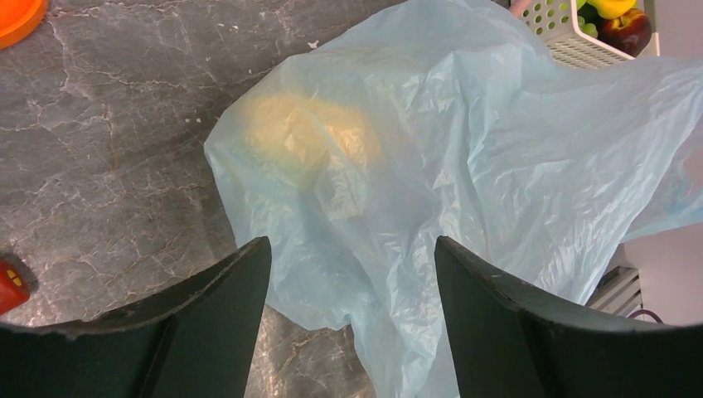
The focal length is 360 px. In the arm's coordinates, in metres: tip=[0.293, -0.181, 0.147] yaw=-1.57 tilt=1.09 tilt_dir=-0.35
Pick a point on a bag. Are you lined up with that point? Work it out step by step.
Bag: pixel (418, 133)
Where the gripper would land if lowered vertically: (249, 241)
Error right in the image ≈ 0.066 m
Error up in the image ≈ 0.065 m
Image right, in the arm's axes = (cos(yaw), sin(yaw)) = (cos(-1.57), sin(-1.57)) = (0.001, -1.000)
Image up, in the arm's axes = (-sin(yaw), cos(yaw)) = (1.000, 0.001)
Move = error right × image right + error up × image up = 0.066 × (0.001, -1.000) + 0.065 × (1.000, 0.001) = (0.065, -0.066) m
Target = tip + move = (0.293, -0.181) + (0.065, -0.066) = (0.358, -0.247) m
Length of the move = √(0.065² + (-0.066)²) = 0.093 m
Lined up (within 0.02 m)? 0.093 ≥ 0.02, so no
